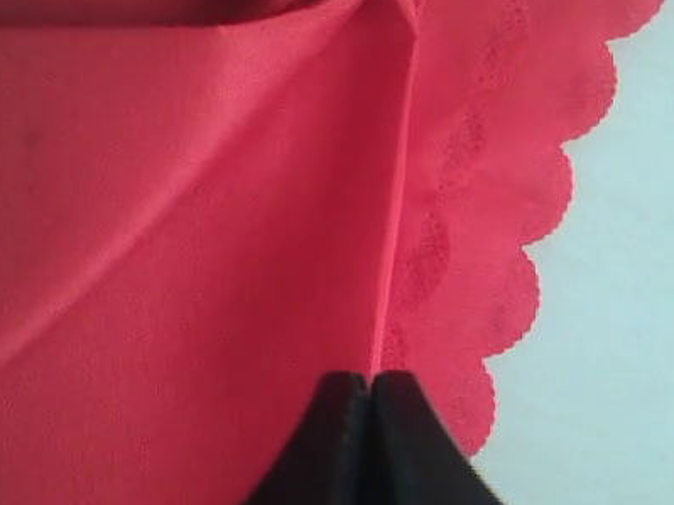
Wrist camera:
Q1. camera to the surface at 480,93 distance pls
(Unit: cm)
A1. 26.0 centimeters

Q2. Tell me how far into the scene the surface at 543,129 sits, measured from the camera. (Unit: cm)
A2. 26.3 centimeters

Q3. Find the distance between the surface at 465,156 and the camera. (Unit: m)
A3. 0.259 meters

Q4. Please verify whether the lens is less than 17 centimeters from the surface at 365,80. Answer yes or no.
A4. no

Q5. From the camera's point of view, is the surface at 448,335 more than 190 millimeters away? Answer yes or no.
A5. yes

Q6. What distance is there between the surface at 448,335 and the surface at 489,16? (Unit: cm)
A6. 10.2 centimeters

